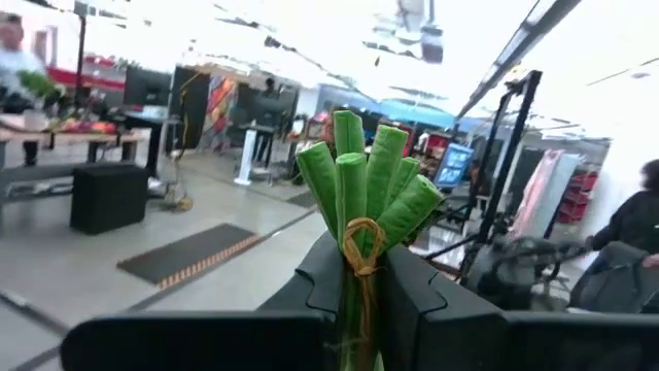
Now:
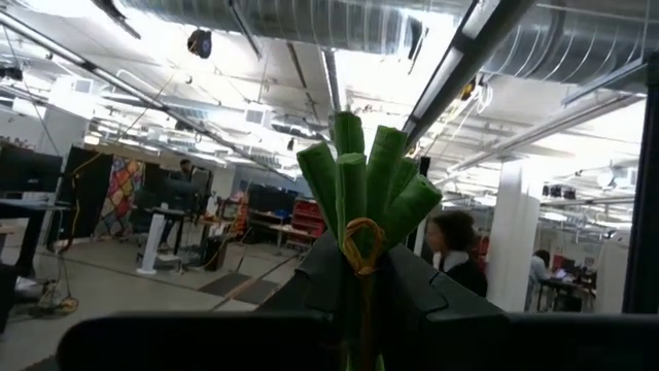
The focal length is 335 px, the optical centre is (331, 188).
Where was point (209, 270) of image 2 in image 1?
[296, 184]
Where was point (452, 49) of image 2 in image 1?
out of view
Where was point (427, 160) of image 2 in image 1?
[539, 74]
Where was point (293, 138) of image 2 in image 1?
[381, 55]
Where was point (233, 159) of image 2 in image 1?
[318, 77]
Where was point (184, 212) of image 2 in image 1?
[273, 130]
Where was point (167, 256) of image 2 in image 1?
[259, 169]
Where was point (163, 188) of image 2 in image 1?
[254, 106]
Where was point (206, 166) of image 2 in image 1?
[292, 85]
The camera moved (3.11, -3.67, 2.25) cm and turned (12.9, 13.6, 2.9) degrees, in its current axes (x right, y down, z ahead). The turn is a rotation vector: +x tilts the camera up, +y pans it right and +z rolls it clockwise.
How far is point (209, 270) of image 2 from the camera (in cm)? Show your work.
Same point in image 1: (296, 184)
Lens distortion: small
Corrected for the turn = (296, 184) rotated by (-12.9, -13.6, -2.9) degrees = (212, 267)
Parallax in x = 212 - 209 = 3 px, too small to triangulate
Estimated depth ~ 573.4 cm
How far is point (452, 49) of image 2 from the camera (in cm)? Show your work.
Same point in image 1: out of view, so can't triangulate
Estimated depth ~ 161.4 cm
